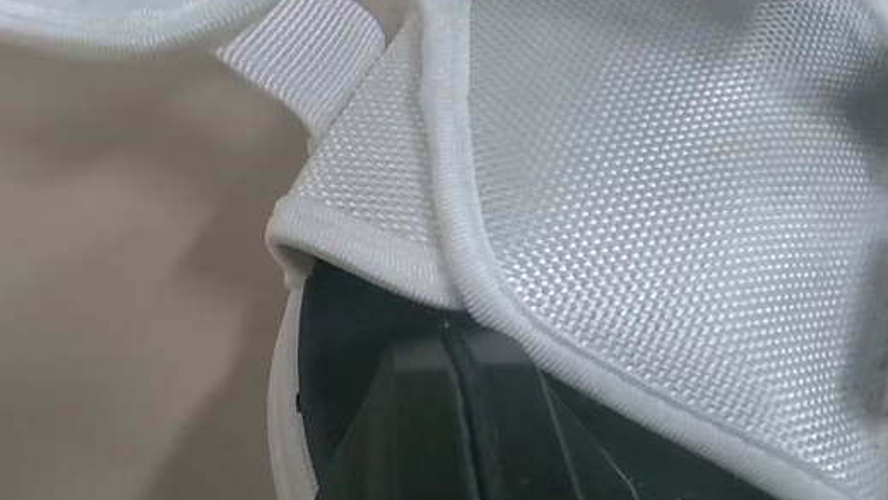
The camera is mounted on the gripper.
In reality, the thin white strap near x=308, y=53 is 18 mm wide.
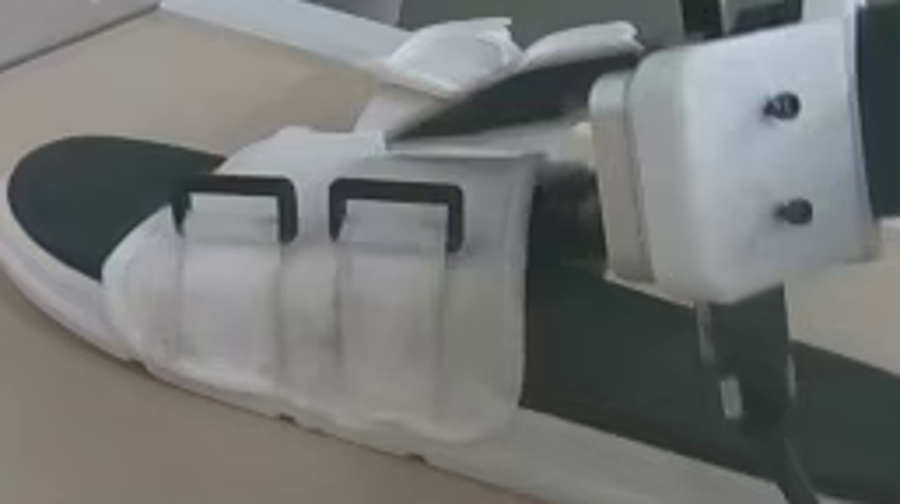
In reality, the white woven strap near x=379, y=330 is 69 mm wide.
